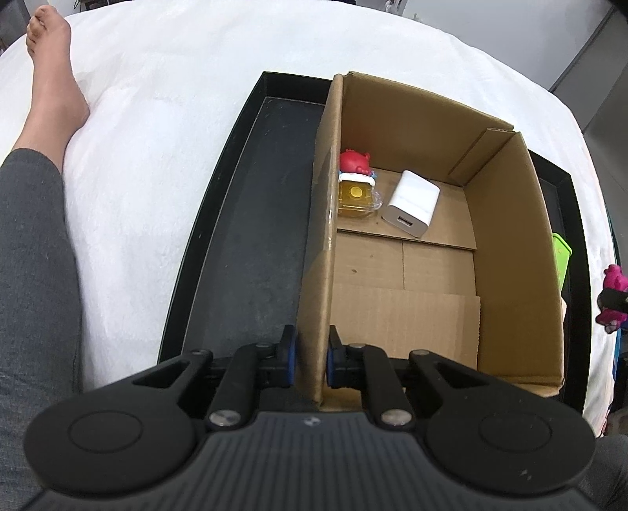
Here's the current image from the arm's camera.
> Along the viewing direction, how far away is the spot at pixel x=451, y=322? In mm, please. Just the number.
206
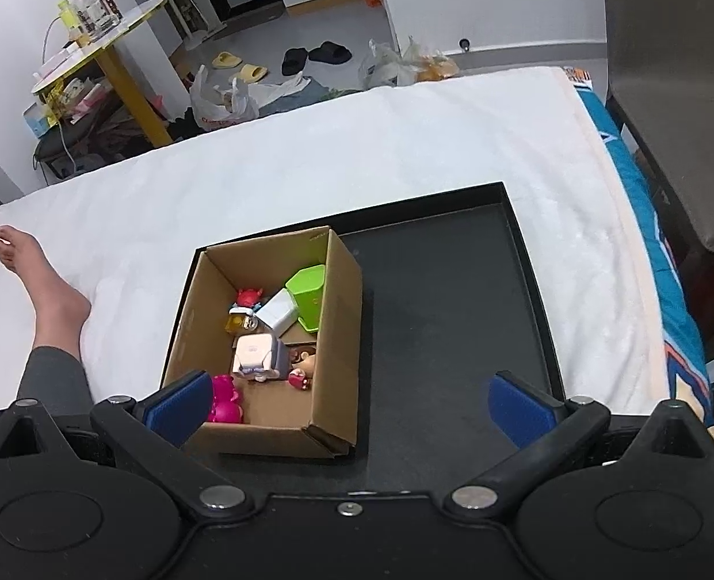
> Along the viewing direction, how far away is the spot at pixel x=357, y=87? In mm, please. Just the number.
1534
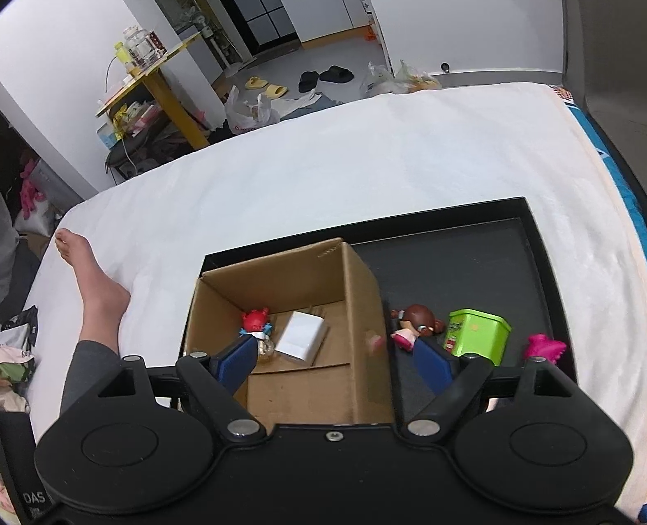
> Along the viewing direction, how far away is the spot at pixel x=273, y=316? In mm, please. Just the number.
320
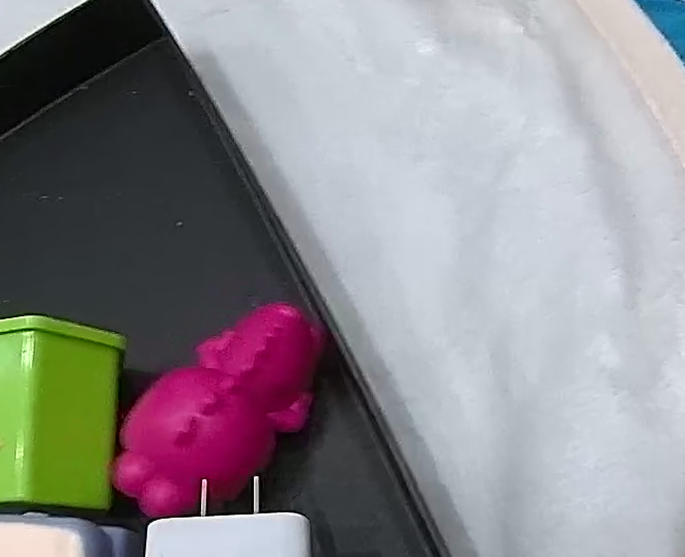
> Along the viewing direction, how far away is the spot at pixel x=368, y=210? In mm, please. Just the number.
234
